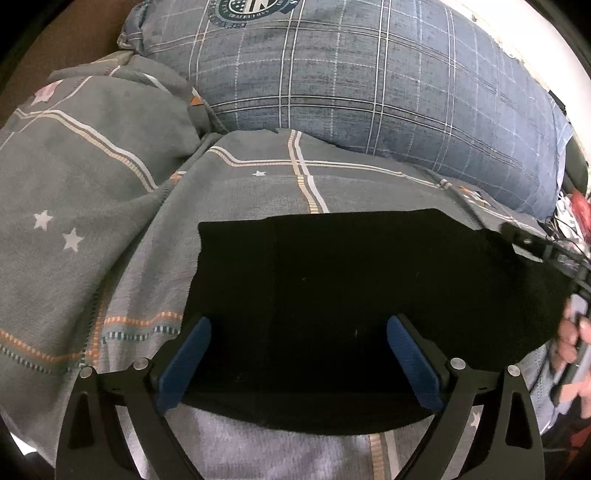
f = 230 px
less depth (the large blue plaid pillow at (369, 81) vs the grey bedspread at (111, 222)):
the grey bedspread
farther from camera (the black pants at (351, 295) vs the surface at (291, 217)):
the surface at (291, 217)
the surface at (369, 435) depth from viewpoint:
9 centimeters
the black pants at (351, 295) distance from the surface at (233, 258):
8 centimeters
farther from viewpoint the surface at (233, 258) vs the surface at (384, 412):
the surface at (233, 258)
